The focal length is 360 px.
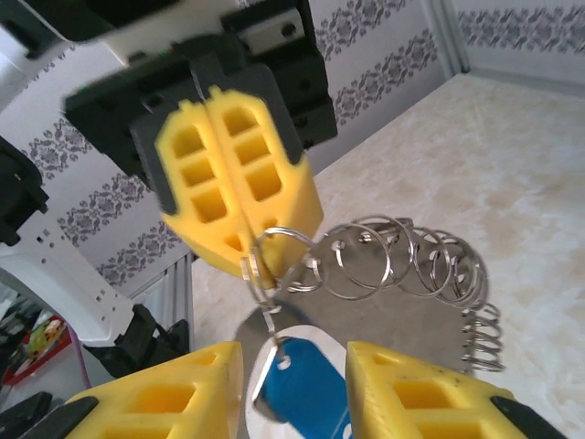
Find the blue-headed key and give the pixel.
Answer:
(306, 389)

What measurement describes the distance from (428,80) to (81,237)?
0.83m

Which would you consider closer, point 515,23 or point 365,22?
point 515,23

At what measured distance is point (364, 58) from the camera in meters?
0.74

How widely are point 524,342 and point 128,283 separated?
78.7cm

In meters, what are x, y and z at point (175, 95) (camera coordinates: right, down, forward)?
(-0.043, -0.047, 0.132)

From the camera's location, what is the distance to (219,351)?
0.272ft

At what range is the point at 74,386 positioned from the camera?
27.93 inches

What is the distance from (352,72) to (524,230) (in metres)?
0.48

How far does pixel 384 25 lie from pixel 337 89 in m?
0.15

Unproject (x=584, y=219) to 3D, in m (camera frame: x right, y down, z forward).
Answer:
(0.319, -0.004, 0.388)

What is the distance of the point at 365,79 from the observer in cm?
75.6

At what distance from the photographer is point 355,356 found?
8.1cm

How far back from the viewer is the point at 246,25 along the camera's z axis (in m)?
0.14

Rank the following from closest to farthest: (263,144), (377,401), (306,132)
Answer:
(377,401)
(263,144)
(306,132)

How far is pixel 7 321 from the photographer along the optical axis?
3.867ft

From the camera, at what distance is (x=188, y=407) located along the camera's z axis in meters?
0.06

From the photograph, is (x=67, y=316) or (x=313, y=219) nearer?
(x=313, y=219)
